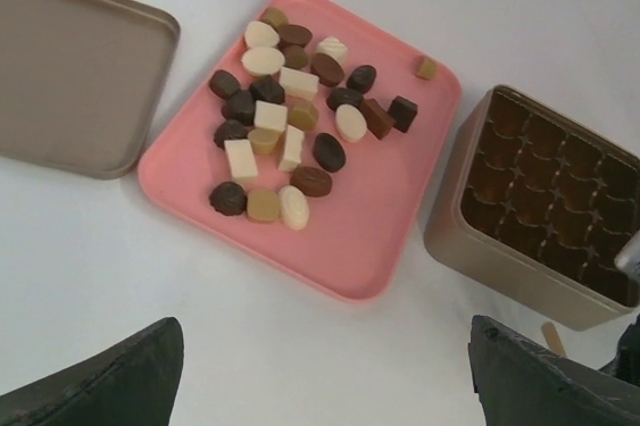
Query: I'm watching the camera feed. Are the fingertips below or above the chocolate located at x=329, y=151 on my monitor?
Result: The fingertips appear below the chocolate located at x=329, y=151 in the photo.
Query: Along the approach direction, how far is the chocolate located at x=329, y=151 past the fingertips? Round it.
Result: The chocolate located at x=329, y=151 is 27 centimetres ahead.
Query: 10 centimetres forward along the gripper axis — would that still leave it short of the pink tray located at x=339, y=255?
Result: yes
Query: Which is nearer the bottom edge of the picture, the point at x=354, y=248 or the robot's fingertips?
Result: The robot's fingertips are nearer the bottom of the picture than the point at x=354, y=248.
